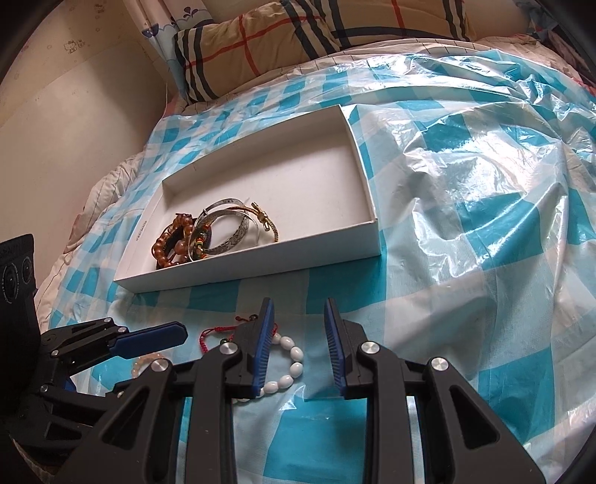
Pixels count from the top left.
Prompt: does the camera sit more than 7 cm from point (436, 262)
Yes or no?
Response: Yes

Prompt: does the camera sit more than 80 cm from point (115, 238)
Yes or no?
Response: No

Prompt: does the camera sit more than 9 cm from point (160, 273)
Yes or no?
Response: Yes

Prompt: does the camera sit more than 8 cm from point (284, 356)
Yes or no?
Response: Yes

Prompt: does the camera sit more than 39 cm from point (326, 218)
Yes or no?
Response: No

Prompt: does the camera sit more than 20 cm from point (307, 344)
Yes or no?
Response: No

